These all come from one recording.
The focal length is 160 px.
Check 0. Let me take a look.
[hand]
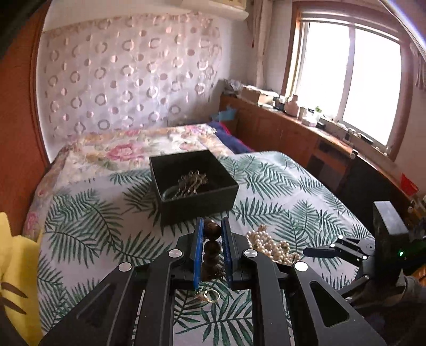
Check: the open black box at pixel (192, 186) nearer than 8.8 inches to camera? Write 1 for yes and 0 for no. 0
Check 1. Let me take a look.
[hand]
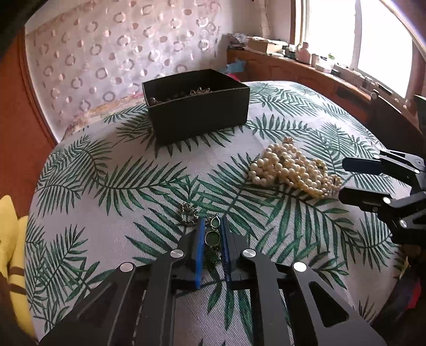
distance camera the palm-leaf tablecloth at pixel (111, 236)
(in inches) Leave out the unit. 4.8
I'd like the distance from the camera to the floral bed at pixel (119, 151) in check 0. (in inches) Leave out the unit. 37.9
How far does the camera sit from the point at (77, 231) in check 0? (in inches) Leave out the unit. 7.8
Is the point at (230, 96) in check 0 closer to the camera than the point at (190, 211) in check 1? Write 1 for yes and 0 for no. 0
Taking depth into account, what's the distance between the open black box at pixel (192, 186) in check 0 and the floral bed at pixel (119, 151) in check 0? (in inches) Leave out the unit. 35.9
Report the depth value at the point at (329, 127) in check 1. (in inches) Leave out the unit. 8.9
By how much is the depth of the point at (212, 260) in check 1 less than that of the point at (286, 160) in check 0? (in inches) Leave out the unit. 14.8
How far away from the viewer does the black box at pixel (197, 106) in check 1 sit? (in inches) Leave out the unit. 6.8
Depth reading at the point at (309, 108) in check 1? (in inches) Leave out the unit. 10.5
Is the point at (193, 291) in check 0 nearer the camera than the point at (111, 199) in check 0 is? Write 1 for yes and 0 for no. 1
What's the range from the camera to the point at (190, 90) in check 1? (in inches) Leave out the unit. 10.1
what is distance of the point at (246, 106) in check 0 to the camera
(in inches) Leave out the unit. 68.8
